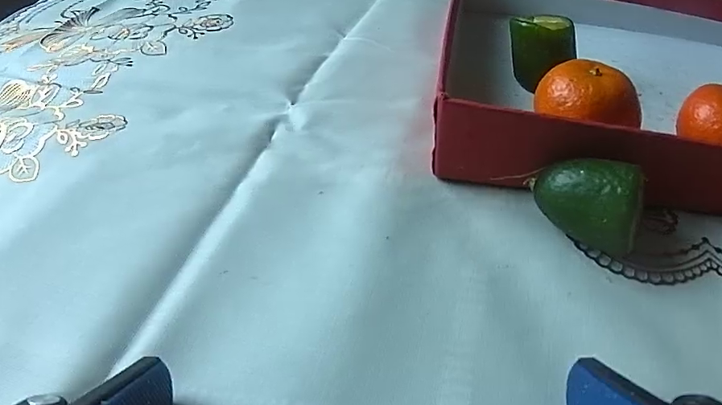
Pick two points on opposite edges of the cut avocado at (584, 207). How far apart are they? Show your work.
Real size ~ 2.8 cm
Edge pixels: (580, 242), (592, 158)
Size in pixels = sqrt((592 - 580)**2 + (242 - 158)**2) = 85 px
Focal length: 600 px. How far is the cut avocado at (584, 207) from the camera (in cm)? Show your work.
Depth = focal length * real size / size in pixels = 600 * 2.8 / 85 = 19.8 cm
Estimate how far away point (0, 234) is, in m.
0.20
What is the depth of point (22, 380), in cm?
14.9
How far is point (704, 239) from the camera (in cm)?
19.8
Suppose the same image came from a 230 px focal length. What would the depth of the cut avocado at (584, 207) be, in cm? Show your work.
Depth = focal length * real size / size in pixels = 230 * 2.8 / 85 = 7.6 cm
